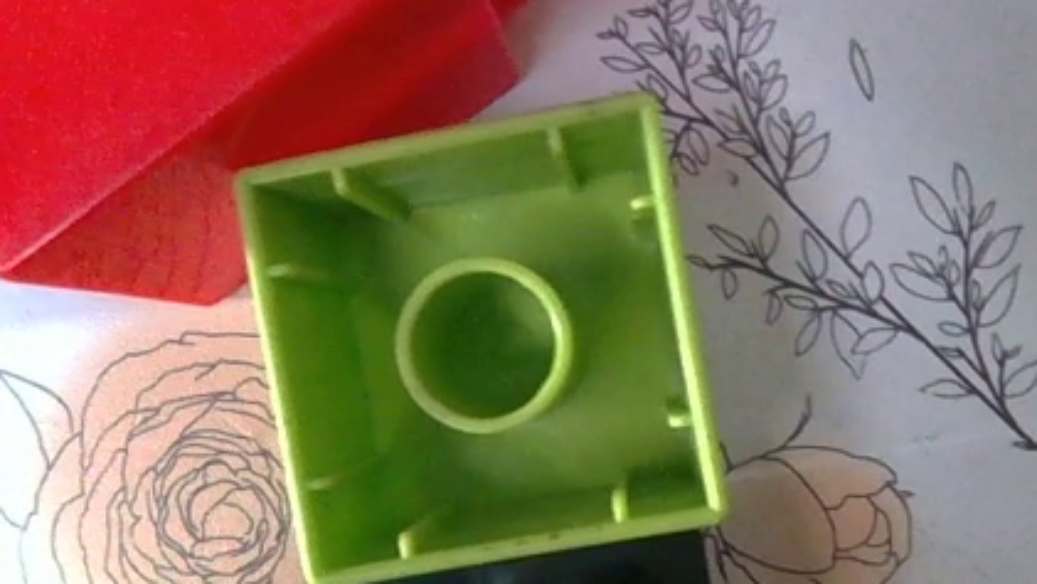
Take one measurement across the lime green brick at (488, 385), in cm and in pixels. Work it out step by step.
Actual span ≈ 3.2 cm
Endpoints: (444, 132), (519, 555)
Apparent span = √((519 − 444)² + (555 − 132)²) = 430 px
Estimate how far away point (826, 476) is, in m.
0.09
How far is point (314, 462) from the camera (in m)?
0.07
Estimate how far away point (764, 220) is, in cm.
9.2
